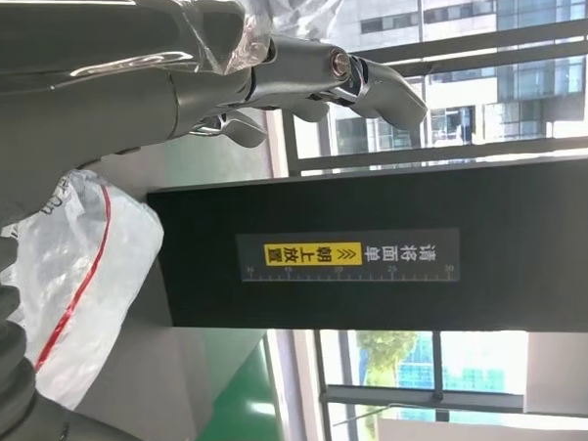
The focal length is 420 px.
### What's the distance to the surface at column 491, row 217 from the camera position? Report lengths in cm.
34.0 cm

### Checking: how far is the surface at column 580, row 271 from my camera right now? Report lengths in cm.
32.9 cm

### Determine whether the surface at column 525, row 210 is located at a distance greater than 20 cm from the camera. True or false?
true

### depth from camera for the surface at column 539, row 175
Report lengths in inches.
12.7 in

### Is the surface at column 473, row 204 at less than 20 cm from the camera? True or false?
false

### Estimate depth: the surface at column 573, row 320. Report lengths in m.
0.338 m

